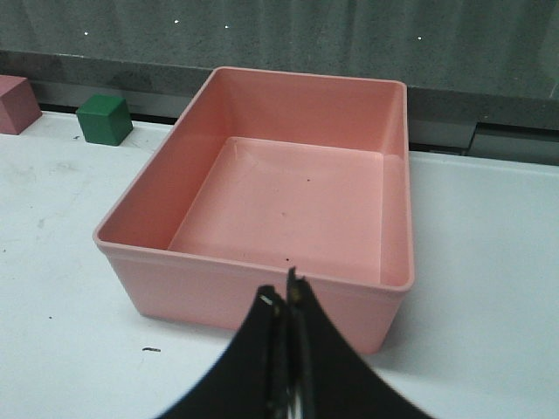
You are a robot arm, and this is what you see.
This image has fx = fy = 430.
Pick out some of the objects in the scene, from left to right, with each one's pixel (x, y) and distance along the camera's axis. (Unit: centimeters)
green block: [105, 120], 57.0 cm
pink plastic bin: [263, 174], 54.1 cm

